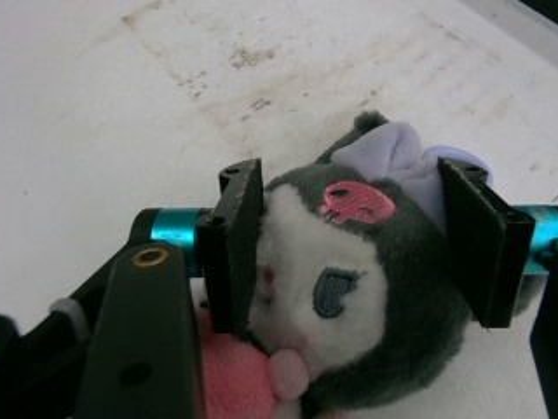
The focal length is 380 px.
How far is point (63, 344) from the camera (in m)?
0.067
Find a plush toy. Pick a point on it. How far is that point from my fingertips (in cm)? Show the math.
Where the fingertips would meet: pixel (348, 231), depth ≈ 11.2 cm
Plush toy: pixel (361, 313), depth ≈ 8.4 cm
Ahead = object depth - fingertip depth = 8.4 - 11.2 = -2.8 cm
Right of the fingertips ≈ 0.1 cm
Down from the fingertips ≈ 1.6 cm
Straight-line distance = √(ahead² + right² + down²) = √((-2.8)² + 0.1² + 1.6²) = 3.2 cm
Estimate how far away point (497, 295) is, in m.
0.080
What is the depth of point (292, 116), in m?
0.165
